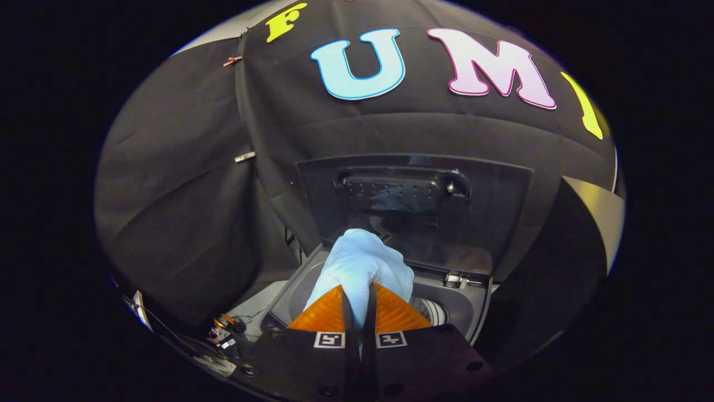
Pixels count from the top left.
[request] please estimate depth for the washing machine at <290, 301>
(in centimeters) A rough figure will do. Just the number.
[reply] 28
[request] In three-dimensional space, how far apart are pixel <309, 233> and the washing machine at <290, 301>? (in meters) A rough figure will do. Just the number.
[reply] 0.69
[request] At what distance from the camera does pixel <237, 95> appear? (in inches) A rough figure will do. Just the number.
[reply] 22
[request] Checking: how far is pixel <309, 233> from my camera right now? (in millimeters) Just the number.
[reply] 954
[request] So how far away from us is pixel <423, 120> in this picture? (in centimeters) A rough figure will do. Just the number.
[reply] 42
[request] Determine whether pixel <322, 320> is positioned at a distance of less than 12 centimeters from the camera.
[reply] Yes.
